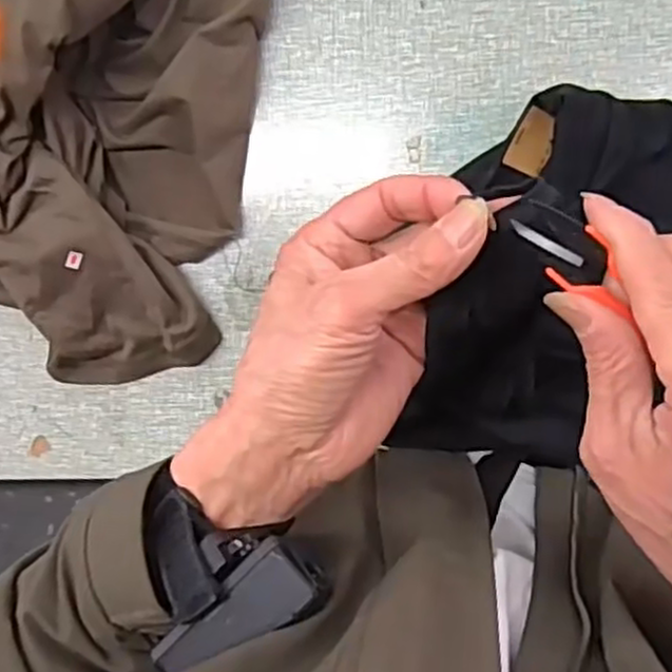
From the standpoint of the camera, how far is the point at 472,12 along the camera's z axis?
559 mm

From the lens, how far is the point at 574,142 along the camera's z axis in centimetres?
52.0

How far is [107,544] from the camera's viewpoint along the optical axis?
0.328 m

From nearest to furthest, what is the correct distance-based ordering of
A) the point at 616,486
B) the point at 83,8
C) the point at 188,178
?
the point at 616,486 < the point at 83,8 < the point at 188,178

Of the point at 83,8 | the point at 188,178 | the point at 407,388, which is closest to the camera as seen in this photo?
the point at 407,388

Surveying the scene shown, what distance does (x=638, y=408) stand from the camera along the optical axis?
29.8cm

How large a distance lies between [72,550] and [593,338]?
23.0 cm

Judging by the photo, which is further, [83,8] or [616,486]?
[83,8]

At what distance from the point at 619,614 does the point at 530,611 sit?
0.115ft

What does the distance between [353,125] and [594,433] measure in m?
0.345

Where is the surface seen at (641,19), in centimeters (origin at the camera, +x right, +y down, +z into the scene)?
(21.6, -22.5, 54.9)

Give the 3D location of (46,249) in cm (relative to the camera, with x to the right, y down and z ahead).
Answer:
(-21.2, -6.4, 55.8)

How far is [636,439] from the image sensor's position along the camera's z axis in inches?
11.66

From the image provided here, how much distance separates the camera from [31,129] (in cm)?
55.2

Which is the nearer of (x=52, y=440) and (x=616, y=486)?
(x=616, y=486)

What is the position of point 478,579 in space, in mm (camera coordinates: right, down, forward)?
(54, 93, 306)

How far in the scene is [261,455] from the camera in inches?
12.33

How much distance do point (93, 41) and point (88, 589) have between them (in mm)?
411

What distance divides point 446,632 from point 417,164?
1.234ft

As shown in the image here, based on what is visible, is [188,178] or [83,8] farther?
[188,178]

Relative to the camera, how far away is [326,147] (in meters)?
0.579

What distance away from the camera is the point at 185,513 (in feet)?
1.034

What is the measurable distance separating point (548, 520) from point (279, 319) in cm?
19.7
